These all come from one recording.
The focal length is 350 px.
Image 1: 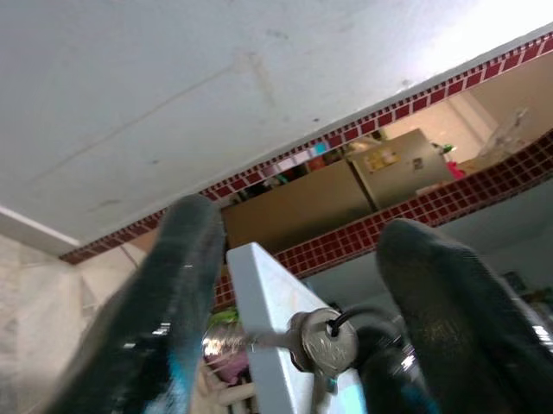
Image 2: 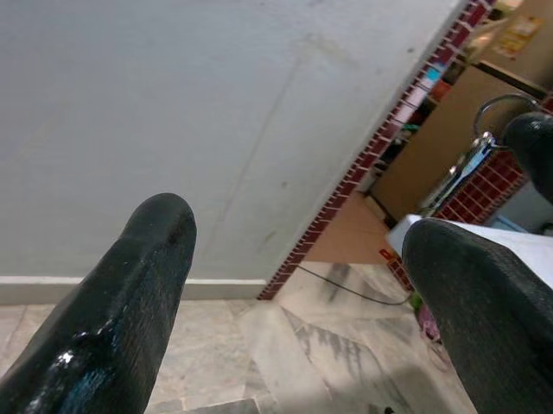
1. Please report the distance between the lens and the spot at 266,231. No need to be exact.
105 centimetres.
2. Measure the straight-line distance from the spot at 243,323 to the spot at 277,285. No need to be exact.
17 centimetres.
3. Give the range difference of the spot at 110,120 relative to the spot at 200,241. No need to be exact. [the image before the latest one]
70 centimetres.
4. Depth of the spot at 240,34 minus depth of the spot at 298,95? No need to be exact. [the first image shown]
-15 centimetres.
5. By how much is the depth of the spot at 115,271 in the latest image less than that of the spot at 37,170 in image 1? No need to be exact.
76 centimetres.
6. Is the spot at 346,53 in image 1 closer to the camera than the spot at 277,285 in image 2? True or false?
True.
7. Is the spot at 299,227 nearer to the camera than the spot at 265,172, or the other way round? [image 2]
The spot at 265,172.
